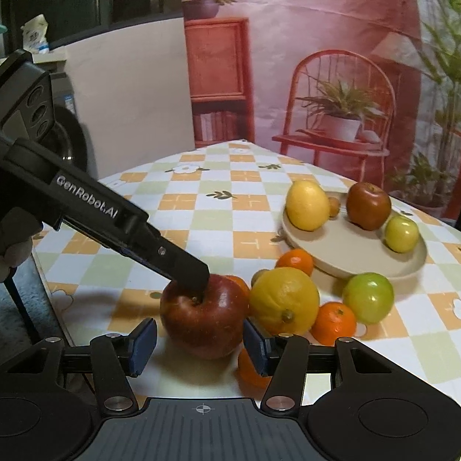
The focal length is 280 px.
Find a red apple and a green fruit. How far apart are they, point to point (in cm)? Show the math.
Red apple: pixel (207, 325), depth: about 17.1 cm
Green fruit: pixel (369, 295), depth: about 18.8 cm
Gap across the image: about 13.0 cm
Depth gap = 18.8 - 17.1 = 1.7 cm
Straight-line distance = sqrt(gap across the image^2 + depth gap^2) = sqrt(13.0^2 + 1.7^2) = 13.1 cm
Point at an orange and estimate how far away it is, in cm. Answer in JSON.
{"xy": [297, 258], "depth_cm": 24.2}
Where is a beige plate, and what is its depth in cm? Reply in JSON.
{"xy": [344, 250], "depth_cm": 29.2}
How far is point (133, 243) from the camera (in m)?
0.14
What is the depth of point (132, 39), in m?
0.93
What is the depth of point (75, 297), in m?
0.26
